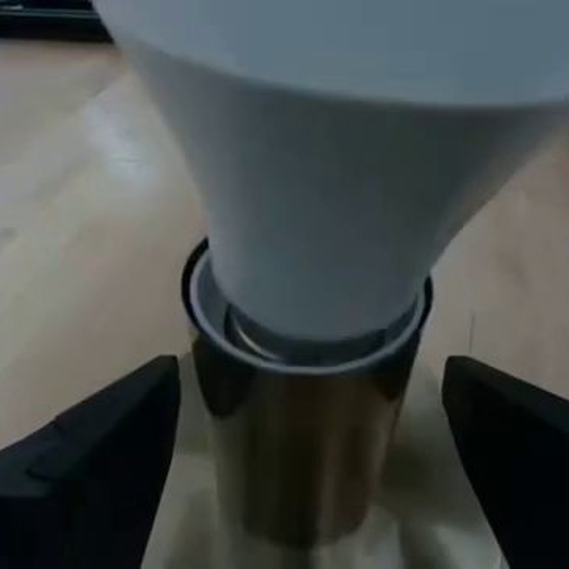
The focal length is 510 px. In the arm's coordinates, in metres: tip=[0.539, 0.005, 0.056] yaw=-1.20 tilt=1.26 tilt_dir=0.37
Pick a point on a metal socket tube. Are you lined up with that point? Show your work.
Metal socket tube: at (301, 418)
Spot straight below the gripper: (301, 500)
Error right in the image ≈ -0.004 m
Error up in the image ≈ -0.017 m (measured parallel to the ground, though from here the point appears above the landing spot)
Image right, in the arm's axes = (cos(yaw), sin(yaw)) = (cos(-1.20), sin(-1.20)) = (0.362, -0.932)
Image up, in the arm's axes = (-sin(yaw), cos(yaw)) = (0.932, 0.362)
Move = error right * image right + error up * image up = -0.004 * (0.362, -0.932) + (-0.017) * (0.932, 0.362) = (-0.017, -0.002) m
New position = tip + move = (0.539, 0.005) + (-0.017, -0.002) = (0.522, 0.003) m
Length of the move = sqrt((-0.017)^2 + (-0.002)^2) = 0.017 m
Lined up (within 0.02 m)? 0.017 < 0.02, so yes
